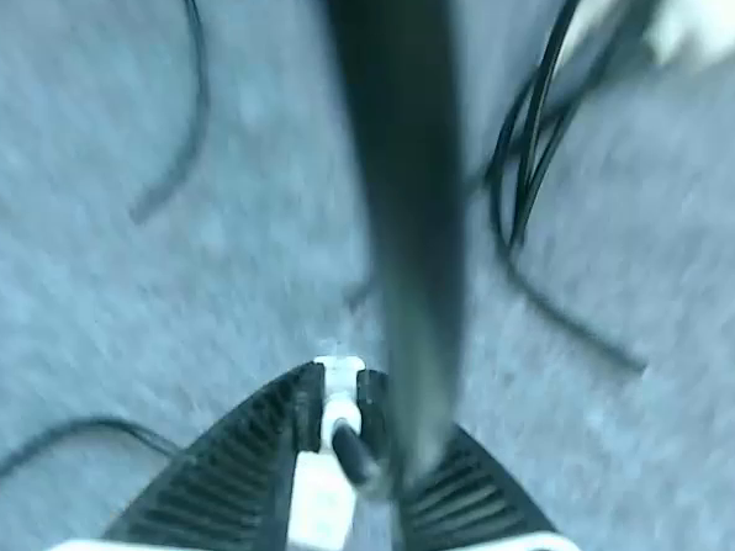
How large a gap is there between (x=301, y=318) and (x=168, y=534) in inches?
5.86

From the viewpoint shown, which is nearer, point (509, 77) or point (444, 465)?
point (444, 465)

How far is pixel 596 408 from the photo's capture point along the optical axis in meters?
0.207

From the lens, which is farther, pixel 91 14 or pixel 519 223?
pixel 91 14

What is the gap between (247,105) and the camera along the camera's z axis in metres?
0.218

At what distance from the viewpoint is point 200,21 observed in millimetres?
216

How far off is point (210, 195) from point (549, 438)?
16.5cm

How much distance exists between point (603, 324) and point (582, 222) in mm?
39

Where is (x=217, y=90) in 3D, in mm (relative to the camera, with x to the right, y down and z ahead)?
(-58, -72, 219)

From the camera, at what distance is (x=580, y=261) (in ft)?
0.663

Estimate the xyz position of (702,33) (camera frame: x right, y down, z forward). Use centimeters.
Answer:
(10.1, -7.3, 16.7)

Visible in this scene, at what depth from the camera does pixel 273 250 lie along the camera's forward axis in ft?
0.741

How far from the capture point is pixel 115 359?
0.248 m

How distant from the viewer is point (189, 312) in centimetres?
23.8

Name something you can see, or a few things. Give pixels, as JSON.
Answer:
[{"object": "small white two-prong plug", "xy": [323, 480]}]

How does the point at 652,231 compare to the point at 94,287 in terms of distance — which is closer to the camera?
the point at 652,231

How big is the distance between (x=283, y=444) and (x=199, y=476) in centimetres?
1.6

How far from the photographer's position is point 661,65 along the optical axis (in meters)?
0.187
